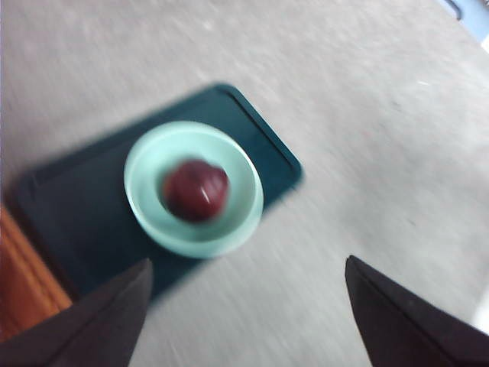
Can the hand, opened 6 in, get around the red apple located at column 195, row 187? yes
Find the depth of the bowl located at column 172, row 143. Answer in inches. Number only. 13.6
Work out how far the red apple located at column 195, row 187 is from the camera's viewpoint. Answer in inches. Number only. 12.5
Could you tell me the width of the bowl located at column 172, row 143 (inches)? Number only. 4.8
